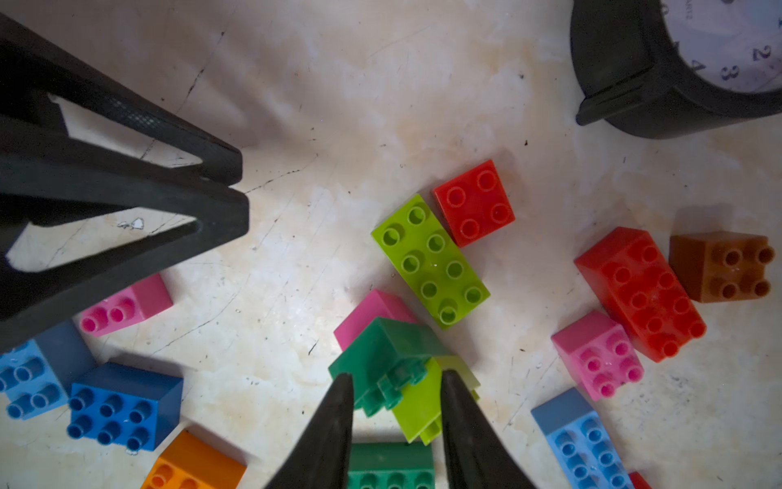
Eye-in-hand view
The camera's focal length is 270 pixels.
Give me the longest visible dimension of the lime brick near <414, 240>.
The longest measurement of the lime brick near <414, 240> is around 6.2 centimeters.

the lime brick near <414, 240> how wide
The estimated width of the lime brick near <414, 240> is 3.1 centimeters.

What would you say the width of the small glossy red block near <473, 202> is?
The real width of the small glossy red block near <473, 202> is roughly 3.2 centimeters.

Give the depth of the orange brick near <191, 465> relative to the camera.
From the viewpoint of this photo, the orange brick near <191, 465> is 16.5 centimeters away.

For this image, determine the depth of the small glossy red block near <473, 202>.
The distance between the lens and the small glossy red block near <473, 202> is 13.9 centimeters.

